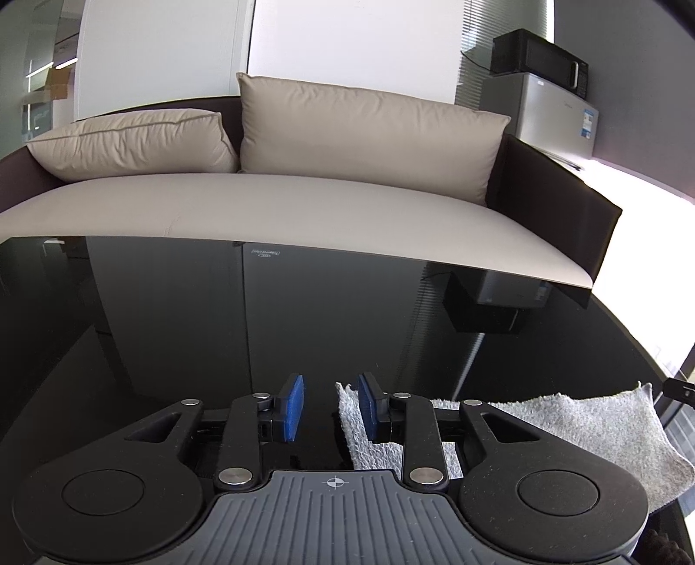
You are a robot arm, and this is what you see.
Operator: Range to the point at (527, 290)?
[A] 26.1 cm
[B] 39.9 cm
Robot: [B] 39.9 cm
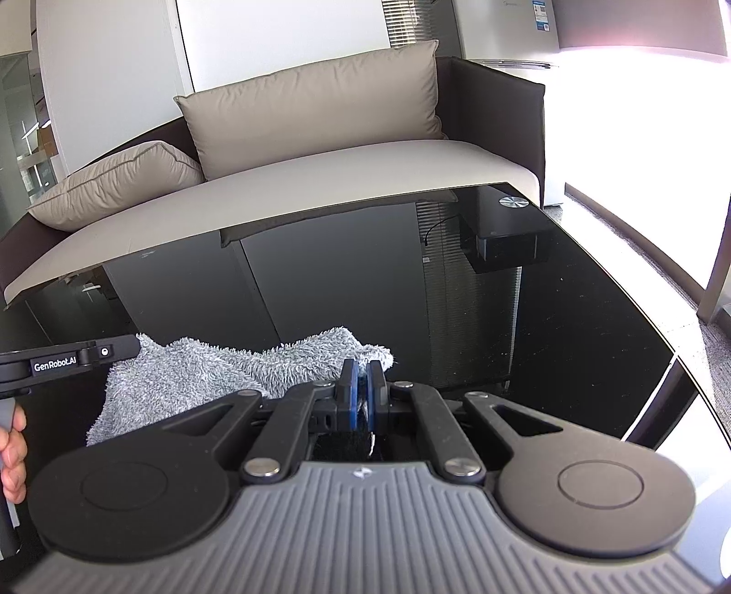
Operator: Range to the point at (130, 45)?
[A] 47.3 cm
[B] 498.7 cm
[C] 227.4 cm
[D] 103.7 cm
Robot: [D] 103.7 cm
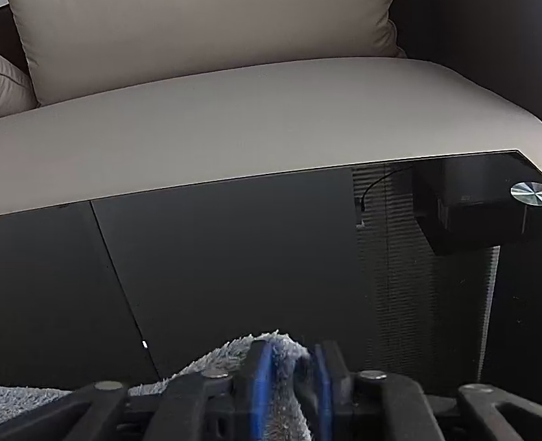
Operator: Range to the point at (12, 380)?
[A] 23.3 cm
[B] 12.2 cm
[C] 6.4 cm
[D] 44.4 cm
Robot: [A] 23.3 cm
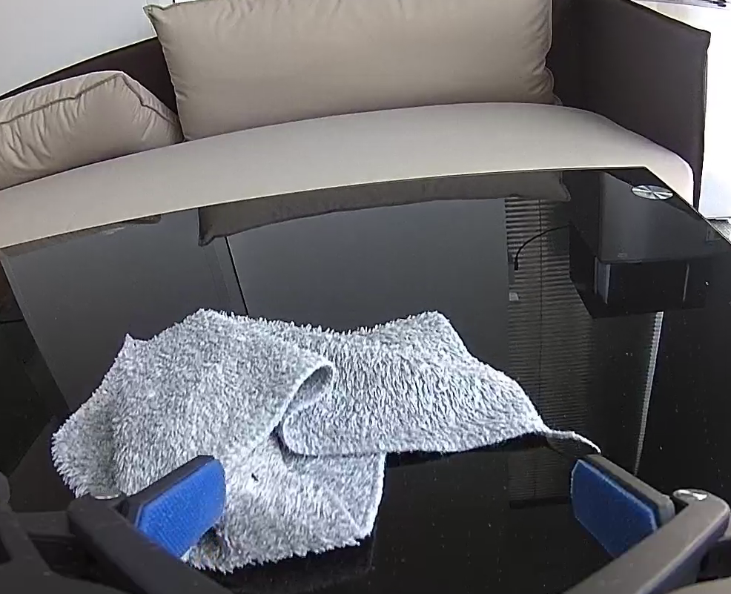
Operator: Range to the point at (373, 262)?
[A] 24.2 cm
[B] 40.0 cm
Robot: [B] 40.0 cm
